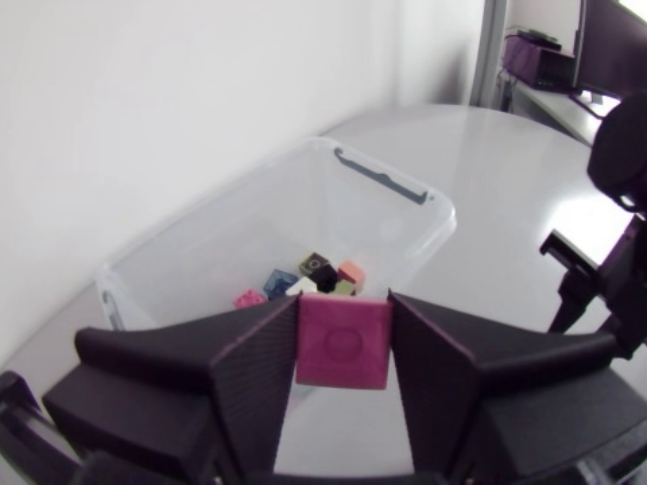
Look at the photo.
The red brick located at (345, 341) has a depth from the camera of 0.096 metres.
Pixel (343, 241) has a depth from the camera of 0.399 metres.
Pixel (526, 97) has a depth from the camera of 1.002 metres.
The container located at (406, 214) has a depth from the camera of 0.295 metres.
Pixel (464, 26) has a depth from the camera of 0.952 metres.
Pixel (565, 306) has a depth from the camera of 0.182 metres.
